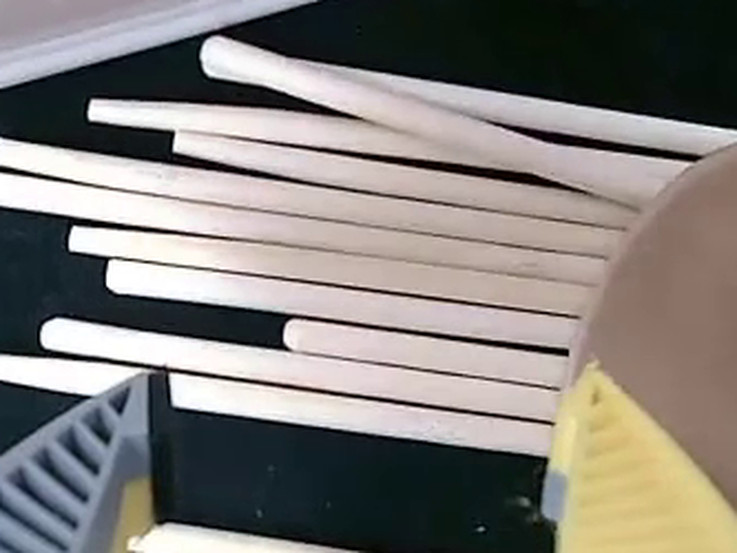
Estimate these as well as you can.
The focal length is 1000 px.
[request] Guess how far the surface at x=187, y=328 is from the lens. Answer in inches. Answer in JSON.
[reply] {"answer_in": 6.7}
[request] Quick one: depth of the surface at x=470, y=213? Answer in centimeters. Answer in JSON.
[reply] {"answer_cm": 17.6}
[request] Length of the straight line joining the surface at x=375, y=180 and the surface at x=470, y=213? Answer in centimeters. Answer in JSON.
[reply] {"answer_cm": 1.7}
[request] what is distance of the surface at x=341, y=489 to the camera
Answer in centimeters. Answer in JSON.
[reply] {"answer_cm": 17.3}
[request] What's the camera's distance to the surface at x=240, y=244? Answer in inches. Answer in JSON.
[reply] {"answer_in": 6.7}
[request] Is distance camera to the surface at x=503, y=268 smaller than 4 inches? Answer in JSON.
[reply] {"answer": false}
